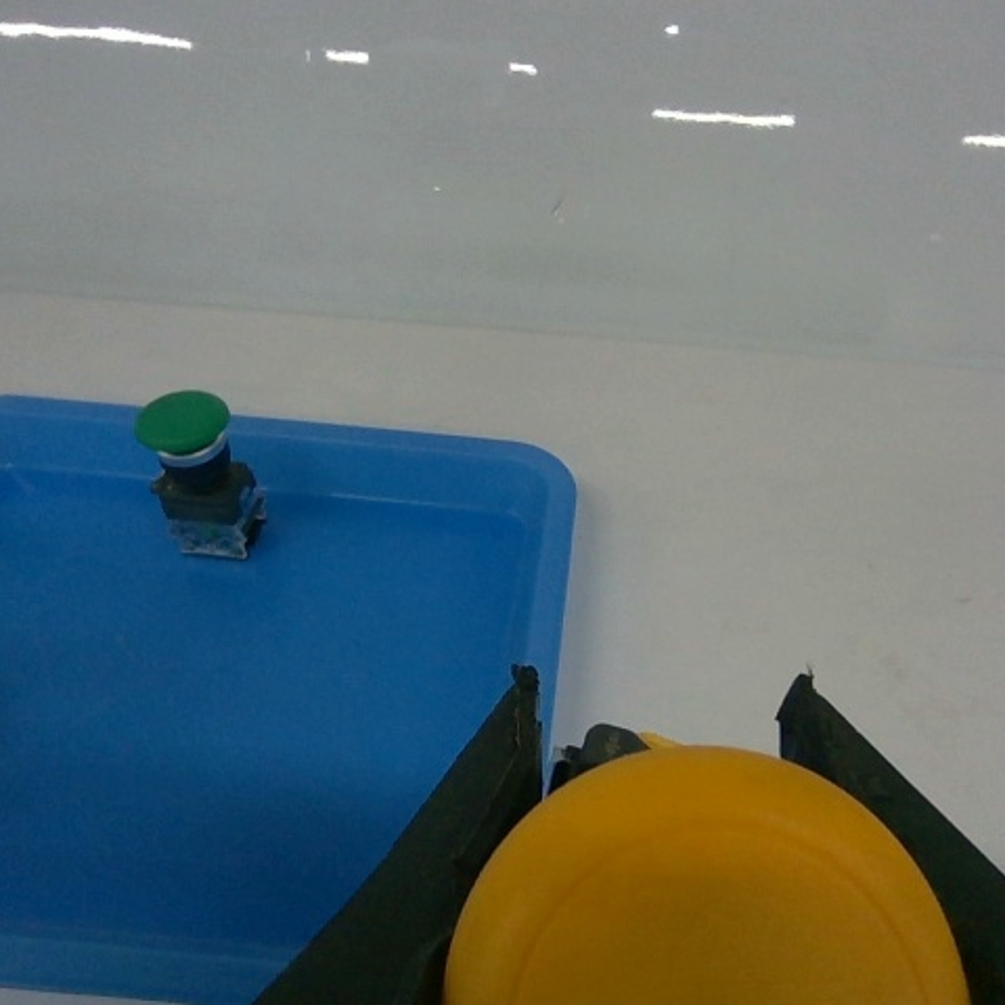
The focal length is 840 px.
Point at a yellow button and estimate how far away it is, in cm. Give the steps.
Position in the image: (687, 874)
Edges: (480, 876), (922, 876)
Size in the image = 922 − 480 = 442 px
True size ≈ 3.5 cm
Depth = focal length × true size / size in the image = 840 × 3.5 / 442 = 6.7 cm
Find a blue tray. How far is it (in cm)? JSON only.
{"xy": [189, 744], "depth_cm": 32.6}
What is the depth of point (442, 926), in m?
0.062
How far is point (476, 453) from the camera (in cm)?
41.3
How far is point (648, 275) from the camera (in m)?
0.554
